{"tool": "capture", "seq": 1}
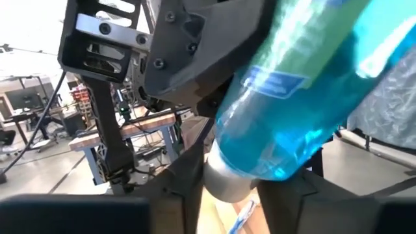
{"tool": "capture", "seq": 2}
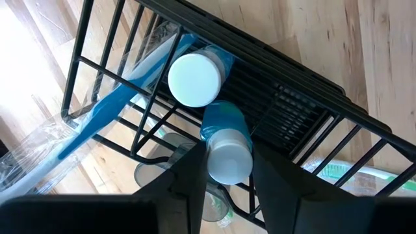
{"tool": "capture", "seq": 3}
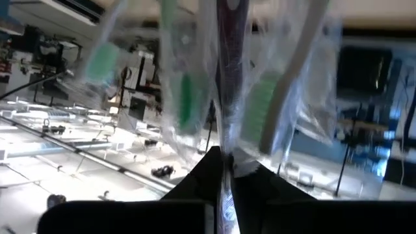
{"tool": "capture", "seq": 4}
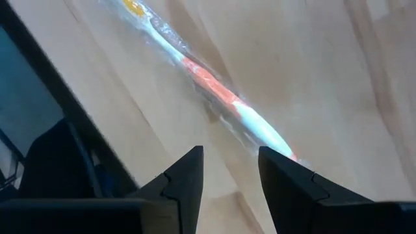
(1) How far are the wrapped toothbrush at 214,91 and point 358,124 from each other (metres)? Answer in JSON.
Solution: {"result_m": 0.11}
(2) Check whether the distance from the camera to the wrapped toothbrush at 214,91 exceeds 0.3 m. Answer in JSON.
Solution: {"result": false}
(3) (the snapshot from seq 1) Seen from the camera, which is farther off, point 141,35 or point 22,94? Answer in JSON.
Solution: {"result": "point 22,94"}
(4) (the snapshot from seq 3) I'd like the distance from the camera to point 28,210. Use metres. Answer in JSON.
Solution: {"result_m": 2.83}
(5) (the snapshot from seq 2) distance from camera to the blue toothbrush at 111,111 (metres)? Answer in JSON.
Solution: {"result_m": 0.10}
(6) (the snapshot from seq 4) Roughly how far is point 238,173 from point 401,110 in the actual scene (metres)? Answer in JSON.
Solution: {"result_m": 0.13}
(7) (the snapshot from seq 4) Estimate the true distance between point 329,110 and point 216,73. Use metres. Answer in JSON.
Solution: {"result_m": 0.09}
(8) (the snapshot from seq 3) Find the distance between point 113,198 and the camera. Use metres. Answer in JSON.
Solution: {"result_m": 3.32}
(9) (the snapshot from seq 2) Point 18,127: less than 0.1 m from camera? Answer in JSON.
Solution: {"result": false}
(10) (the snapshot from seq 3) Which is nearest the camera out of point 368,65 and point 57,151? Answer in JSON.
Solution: {"result": "point 368,65"}
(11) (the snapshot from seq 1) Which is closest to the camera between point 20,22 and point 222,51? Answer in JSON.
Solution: {"result": "point 222,51"}
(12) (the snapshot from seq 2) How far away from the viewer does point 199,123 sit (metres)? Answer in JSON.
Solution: {"result_m": 0.20}
